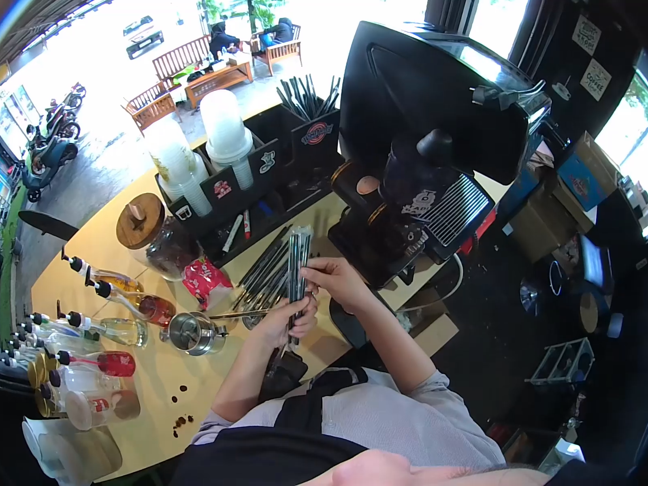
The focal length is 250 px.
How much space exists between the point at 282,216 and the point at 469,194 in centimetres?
52.2

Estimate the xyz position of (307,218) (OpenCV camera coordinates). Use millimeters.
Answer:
(-42, -65, 649)

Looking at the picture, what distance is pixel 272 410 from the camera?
0.28 meters

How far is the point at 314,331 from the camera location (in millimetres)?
537

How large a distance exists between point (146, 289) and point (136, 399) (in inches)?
12.28

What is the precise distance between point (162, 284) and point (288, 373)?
0.39 metres

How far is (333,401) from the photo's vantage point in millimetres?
295

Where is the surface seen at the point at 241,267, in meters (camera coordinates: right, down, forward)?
(-0.202, 0.059, 0.584)

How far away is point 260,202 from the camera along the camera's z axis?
0.65m

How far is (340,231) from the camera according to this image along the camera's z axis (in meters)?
0.60

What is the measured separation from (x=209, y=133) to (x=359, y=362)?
0.66 m

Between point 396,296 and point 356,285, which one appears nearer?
point 356,285

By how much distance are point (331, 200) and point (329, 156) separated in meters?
0.13

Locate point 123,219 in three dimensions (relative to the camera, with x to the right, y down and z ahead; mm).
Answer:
(-418, -53, 393)

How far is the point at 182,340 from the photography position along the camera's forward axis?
41.6 centimetres

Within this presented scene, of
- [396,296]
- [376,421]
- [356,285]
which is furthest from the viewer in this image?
[396,296]

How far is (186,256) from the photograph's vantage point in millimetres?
524

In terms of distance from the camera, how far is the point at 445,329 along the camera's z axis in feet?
3.96

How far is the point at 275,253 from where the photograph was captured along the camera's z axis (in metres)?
0.59

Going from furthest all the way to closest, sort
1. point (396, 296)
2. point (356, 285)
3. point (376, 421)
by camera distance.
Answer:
1. point (396, 296)
2. point (356, 285)
3. point (376, 421)

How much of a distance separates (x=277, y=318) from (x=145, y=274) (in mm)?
456
